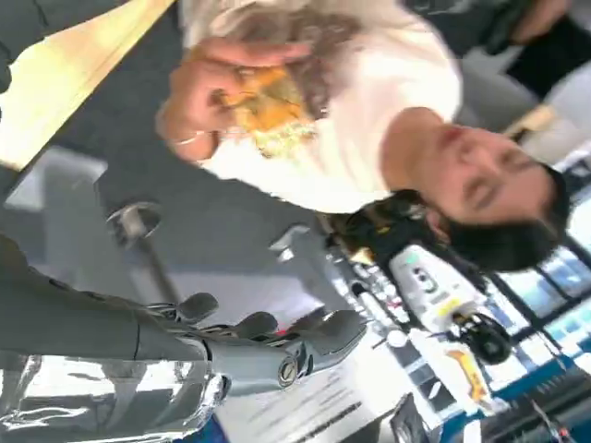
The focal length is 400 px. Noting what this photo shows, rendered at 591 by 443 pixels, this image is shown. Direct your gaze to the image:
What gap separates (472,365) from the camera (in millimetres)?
1666

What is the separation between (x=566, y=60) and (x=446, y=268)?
113.4cm

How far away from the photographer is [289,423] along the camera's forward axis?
7543 mm

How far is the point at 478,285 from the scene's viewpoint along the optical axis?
1.806m

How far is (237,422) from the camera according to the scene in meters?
7.817

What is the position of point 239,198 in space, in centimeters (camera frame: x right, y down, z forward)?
(-39.2, -15.7, 274.5)

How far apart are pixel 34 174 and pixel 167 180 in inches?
27.55

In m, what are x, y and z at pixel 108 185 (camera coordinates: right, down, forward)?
(-0.907, -0.177, 1.861)

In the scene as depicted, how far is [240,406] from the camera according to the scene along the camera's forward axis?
787.9 centimetres

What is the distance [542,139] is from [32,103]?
2687 mm

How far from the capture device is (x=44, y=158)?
1.485 metres

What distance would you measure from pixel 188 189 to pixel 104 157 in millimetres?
629

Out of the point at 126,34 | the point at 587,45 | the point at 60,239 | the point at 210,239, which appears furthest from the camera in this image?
the point at 210,239

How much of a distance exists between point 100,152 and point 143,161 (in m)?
0.241

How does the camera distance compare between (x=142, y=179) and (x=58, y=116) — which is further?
(x=142, y=179)

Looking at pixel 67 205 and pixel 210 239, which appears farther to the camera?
pixel 210 239

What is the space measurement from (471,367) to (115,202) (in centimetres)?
180.8

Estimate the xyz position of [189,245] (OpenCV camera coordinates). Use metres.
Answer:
(-0.764, 0.176, 2.819)

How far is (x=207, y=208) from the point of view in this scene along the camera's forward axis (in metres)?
2.577

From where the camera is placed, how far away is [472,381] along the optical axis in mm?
1643

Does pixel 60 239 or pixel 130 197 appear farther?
pixel 130 197

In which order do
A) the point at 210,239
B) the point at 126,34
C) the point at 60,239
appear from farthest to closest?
the point at 210,239
the point at 60,239
the point at 126,34

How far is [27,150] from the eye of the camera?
576mm
